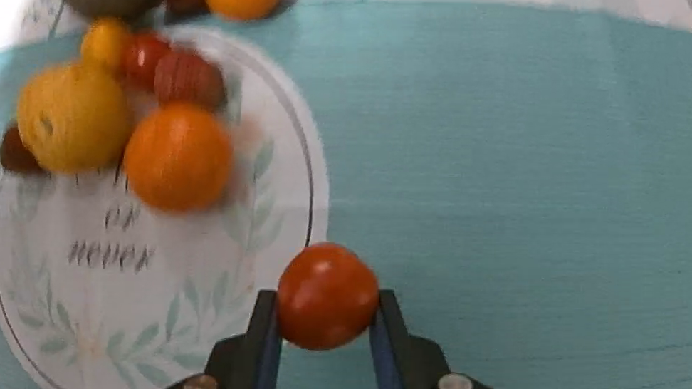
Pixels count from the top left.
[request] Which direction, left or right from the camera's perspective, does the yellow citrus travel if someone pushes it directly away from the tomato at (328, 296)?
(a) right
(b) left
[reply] (b) left
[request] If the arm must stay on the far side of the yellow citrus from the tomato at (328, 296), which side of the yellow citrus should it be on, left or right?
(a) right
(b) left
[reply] (b) left
